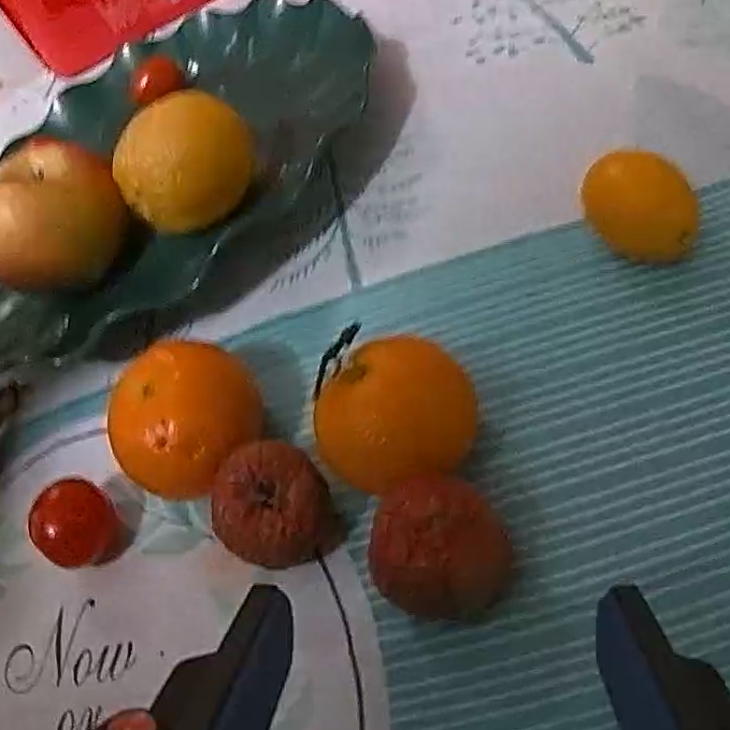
Suppose the cherry tomato near (73, 519) got nudged directly away from the shrivelled red fruit near (438, 543). Would it move to the right or left in the image? -> left
If you removed whichever of the cherry tomato near (73, 519) or the shrivelled red fruit near (438, 543) is further left in the image, which would remain? -> the shrivelled red fruit
